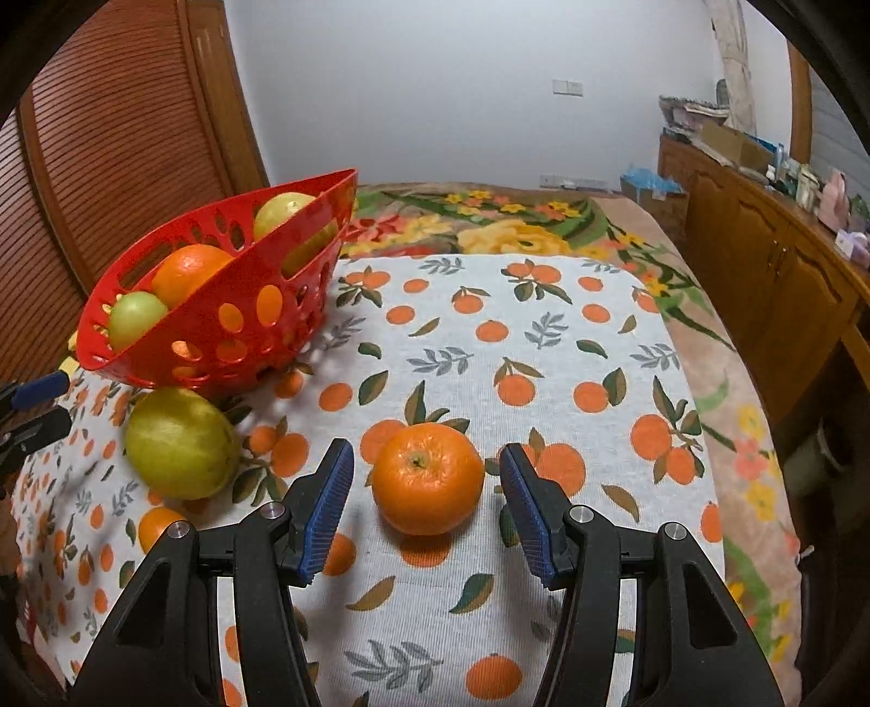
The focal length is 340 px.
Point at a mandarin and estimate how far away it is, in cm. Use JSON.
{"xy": [428, 479], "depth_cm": 11.4}
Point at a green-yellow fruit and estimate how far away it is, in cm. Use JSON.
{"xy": [182, 444], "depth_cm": 12.1}
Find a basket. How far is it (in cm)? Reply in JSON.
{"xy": [218, 321], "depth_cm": 12.4}
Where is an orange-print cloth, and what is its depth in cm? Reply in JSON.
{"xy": [544, 354], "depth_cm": 19.3}
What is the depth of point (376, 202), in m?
1.15
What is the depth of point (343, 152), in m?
1.81
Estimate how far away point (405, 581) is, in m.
0.12
